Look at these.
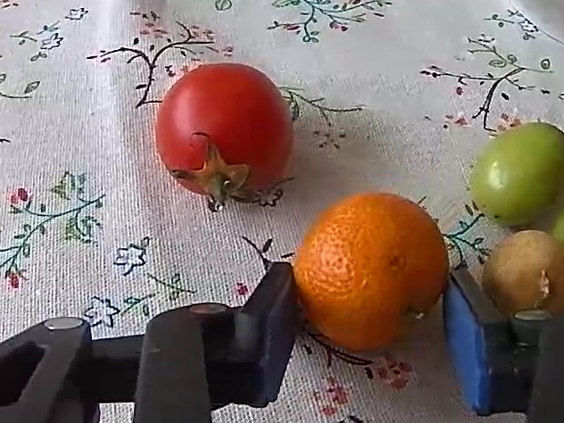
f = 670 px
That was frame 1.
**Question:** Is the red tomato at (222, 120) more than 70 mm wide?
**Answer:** No

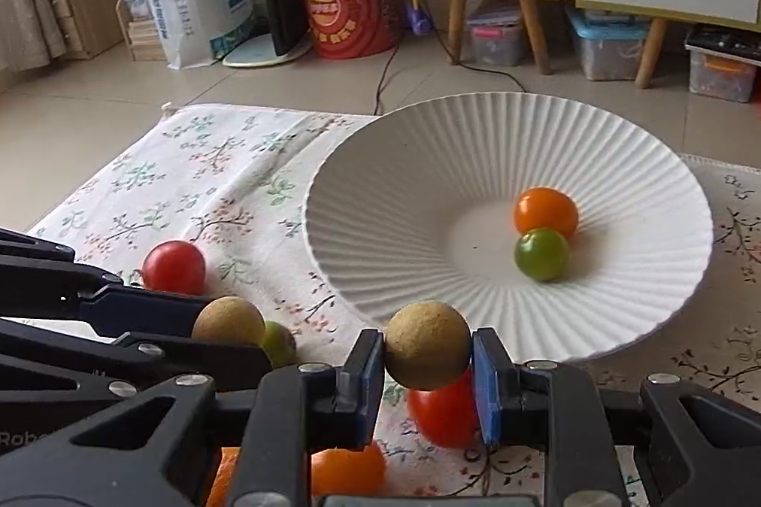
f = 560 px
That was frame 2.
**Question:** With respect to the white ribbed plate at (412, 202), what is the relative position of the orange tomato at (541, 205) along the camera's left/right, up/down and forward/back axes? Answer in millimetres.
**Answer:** right 68, down 2, back 27

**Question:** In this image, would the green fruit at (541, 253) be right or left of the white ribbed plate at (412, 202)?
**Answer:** right

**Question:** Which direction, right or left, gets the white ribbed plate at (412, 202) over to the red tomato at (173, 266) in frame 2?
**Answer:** left

